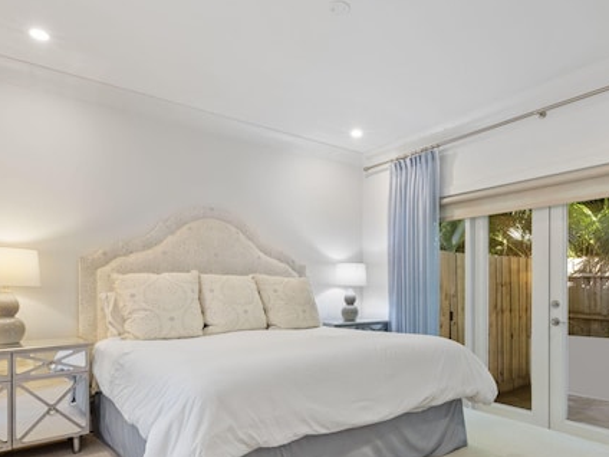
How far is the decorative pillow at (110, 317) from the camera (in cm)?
319.5
